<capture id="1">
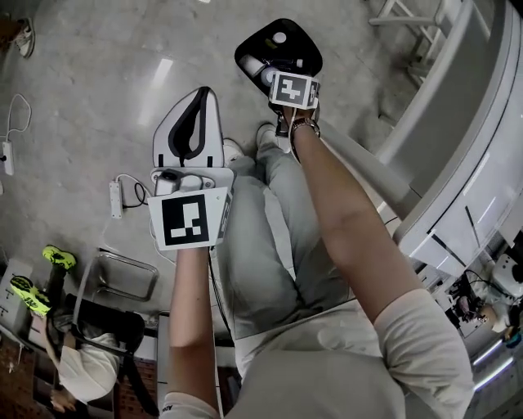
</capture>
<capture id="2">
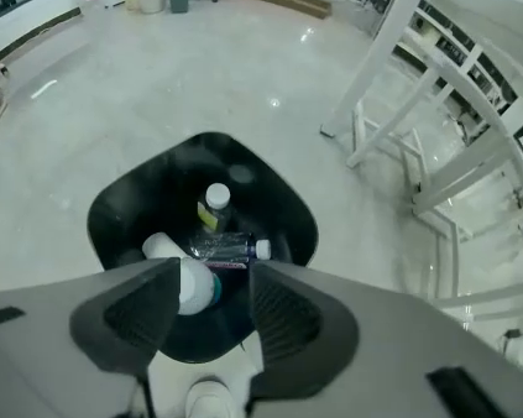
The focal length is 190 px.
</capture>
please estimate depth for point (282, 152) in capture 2 about 22.1 inches
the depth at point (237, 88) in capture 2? about 24.9 inches
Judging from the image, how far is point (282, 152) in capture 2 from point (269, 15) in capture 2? about 67.1 inches
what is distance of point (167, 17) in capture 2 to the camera about 32.9 inches
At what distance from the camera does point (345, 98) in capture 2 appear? about 20.7 inches
